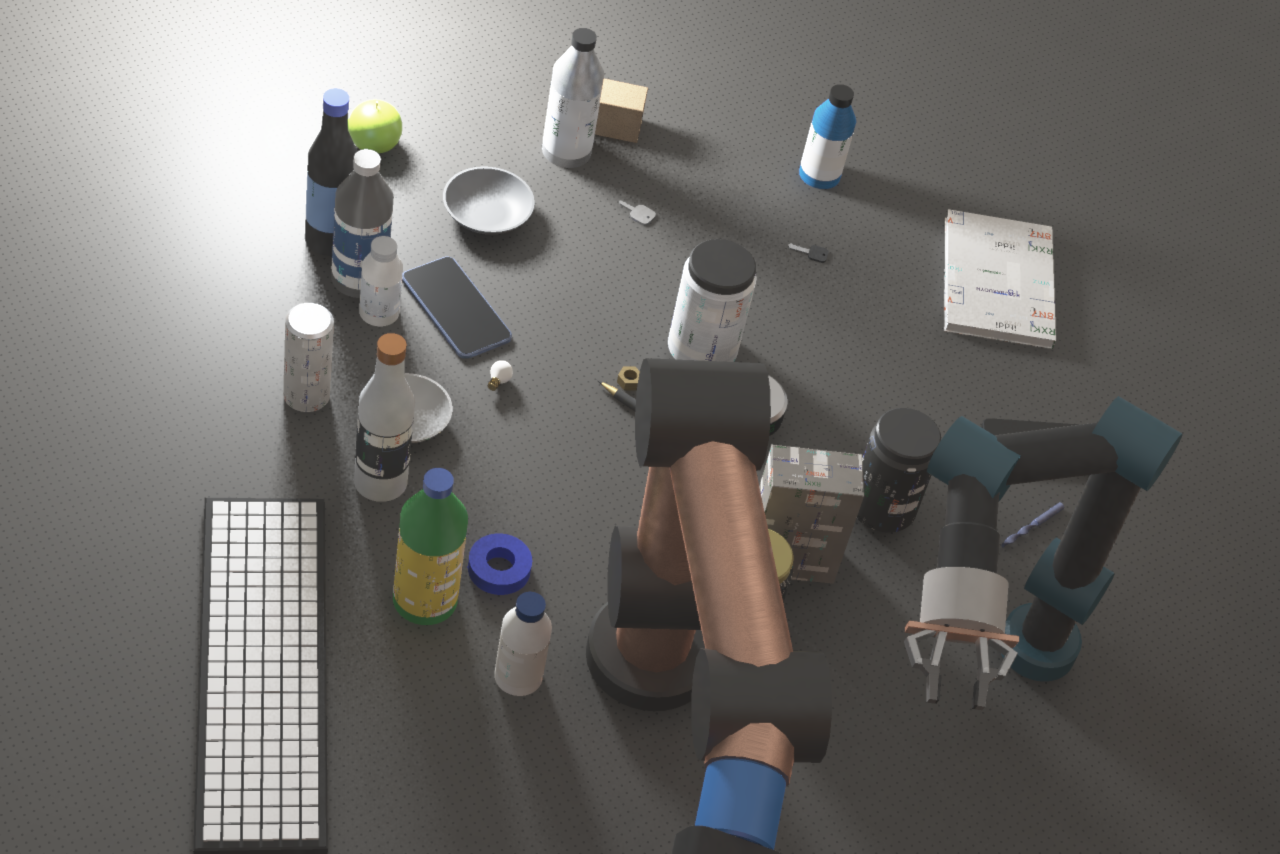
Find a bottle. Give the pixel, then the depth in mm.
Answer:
[359,220], 2629 mm

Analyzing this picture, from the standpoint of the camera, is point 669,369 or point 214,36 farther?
point 214,36

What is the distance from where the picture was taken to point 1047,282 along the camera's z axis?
113.56 inches

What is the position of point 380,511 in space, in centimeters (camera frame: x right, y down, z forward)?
(-28.7, 9.4, 253.2)

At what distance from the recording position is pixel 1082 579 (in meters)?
2.385

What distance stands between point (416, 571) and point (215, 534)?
0.800 feet

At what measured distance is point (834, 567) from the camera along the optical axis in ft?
8.302

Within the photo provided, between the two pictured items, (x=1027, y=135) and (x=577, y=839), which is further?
(x=1027, y=135)

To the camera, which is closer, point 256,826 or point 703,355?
point 256,826

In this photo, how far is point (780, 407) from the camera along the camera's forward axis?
2.664 meters

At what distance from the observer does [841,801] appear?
7.793 feet

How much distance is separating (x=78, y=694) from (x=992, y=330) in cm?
118.6

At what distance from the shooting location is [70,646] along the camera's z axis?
2366mm

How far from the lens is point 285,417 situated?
2.598 metres

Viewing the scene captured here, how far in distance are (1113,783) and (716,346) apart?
67.8 cm

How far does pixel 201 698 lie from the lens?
7.651ft

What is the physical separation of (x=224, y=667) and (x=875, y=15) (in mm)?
1401

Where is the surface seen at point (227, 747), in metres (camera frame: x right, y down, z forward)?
(-0.414, 0.322, 2.296)
